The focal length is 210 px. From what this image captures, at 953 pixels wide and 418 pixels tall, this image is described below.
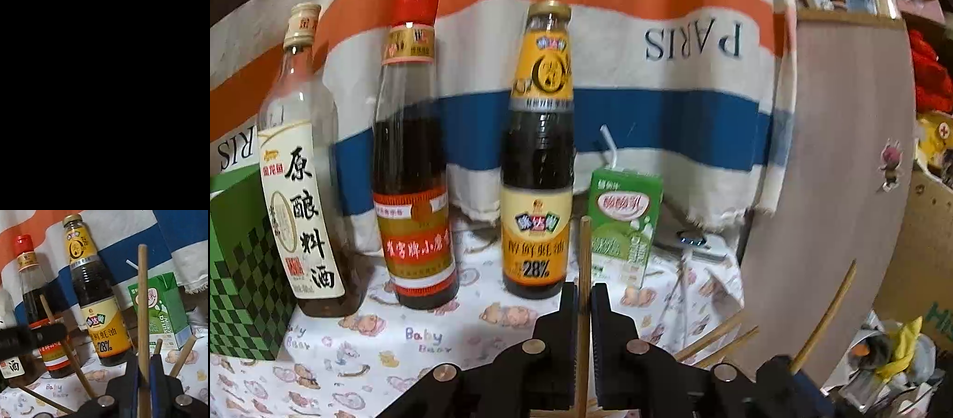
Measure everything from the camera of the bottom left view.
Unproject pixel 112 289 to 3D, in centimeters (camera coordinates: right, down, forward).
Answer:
(1.5, -4.2, 35.1)

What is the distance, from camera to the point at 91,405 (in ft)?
0.255

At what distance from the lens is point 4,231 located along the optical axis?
350 millimetres

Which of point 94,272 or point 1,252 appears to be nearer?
point 94,272

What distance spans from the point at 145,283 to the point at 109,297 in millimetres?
167

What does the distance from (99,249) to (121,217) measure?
6.5 centimetres

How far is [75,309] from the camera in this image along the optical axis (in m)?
0.350

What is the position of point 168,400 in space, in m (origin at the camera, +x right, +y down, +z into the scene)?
(0.026, 0.036, 0.077)

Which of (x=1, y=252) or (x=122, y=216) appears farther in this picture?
(x=1, y=252)

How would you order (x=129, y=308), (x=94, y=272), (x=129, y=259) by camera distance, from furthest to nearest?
(x=129, y=308), (x=129, y=259), (x=94, y=272)

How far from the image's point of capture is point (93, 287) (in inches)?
11.70

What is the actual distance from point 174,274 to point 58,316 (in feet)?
0.664

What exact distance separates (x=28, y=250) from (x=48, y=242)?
0.039 m

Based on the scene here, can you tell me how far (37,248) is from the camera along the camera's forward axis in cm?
38.1

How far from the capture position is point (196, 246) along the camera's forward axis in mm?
209

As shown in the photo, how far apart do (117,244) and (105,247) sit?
2.0 centimetres

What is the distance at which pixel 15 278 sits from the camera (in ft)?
1.178

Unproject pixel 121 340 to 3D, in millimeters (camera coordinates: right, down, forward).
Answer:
(25, 39, 300)

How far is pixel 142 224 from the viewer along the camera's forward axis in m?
0.315

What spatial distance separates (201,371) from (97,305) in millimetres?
178

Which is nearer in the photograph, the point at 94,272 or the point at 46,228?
the point at 94,272

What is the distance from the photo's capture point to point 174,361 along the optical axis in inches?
10.62

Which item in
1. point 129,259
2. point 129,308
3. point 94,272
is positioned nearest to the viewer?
point 94,272
